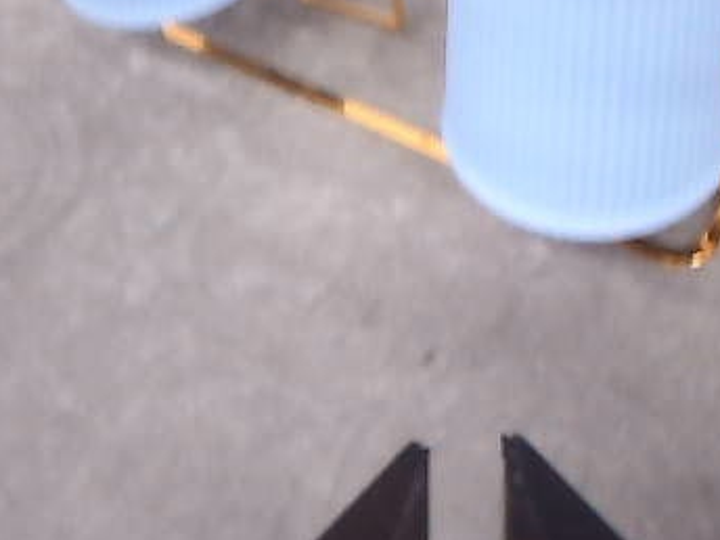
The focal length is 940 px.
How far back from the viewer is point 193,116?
1.146ft

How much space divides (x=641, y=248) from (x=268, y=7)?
0.178m

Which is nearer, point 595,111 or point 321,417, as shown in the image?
point 595,111

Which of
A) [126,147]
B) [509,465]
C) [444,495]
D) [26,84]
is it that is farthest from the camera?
[26,84]

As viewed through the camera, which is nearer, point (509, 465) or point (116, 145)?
point (509, 465)

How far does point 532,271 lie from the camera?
0.942 feet

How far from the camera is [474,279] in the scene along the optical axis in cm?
29.0

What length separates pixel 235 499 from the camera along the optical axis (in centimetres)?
27.0

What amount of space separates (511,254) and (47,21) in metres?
0.219

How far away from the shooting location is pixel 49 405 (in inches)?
11.77

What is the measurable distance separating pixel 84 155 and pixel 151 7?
66 millimetres

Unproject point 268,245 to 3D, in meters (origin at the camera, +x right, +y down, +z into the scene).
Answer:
(-0.029, -0.008, 0.313)

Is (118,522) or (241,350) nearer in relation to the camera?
(118,522)

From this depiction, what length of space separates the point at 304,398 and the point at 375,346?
0.085ft

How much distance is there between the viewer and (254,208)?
0.322 metres

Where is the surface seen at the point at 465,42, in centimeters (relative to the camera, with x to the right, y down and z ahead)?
(2.5, -5.4, 22.4)

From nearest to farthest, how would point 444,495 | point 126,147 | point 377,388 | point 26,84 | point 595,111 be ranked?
point 595,111 < point 444,495 < point 377,388 < point 126,147 < point 26,84

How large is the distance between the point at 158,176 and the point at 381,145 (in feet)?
0.258

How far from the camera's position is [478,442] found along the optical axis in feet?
0.863

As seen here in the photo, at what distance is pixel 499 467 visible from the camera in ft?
0.847

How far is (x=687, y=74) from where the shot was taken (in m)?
0.208

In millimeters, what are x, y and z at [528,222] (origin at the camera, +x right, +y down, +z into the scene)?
(44, -12, 244)
